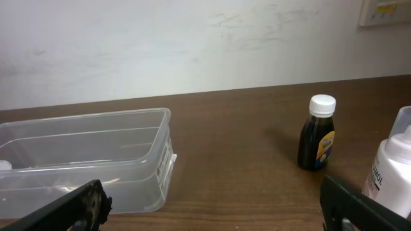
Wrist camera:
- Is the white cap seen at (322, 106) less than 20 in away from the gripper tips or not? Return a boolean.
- True
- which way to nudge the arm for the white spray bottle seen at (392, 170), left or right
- Right.
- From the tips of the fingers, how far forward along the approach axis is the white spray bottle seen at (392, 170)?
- Roughly 0.078 m.
